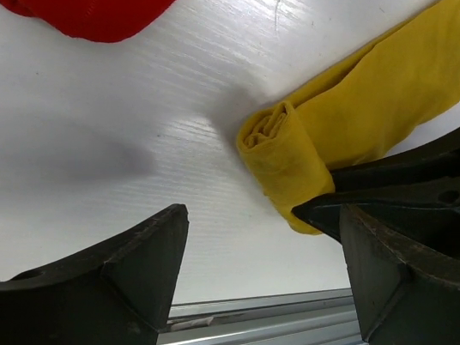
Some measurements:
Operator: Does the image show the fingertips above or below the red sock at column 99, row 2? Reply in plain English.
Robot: In the image, the fingertips are below the red sock at column 99, row 2.
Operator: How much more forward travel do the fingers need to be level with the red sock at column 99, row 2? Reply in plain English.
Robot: Still 3.3 centimeters.
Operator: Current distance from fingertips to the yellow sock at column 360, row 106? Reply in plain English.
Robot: The yellow sock at column 360, row 106 is 9.3 centimeters away.
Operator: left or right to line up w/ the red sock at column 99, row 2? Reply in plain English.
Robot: Left.
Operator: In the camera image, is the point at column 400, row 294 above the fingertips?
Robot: No.
